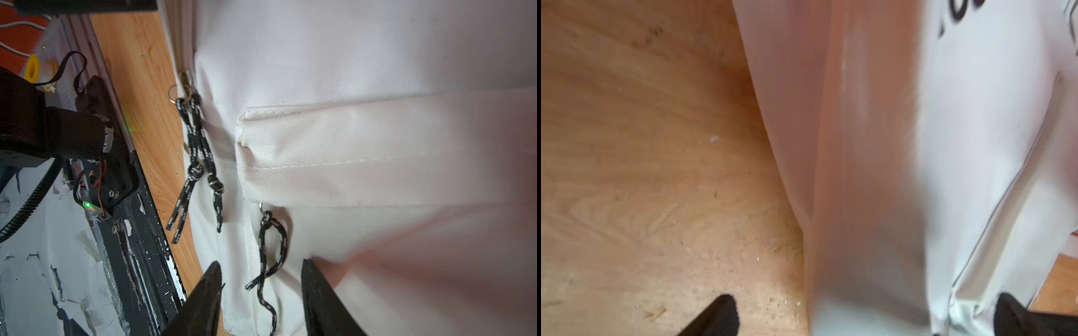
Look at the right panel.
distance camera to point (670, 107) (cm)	17.8
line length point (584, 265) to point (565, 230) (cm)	1.9
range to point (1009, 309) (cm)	8.0
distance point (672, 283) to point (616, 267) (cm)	2.9
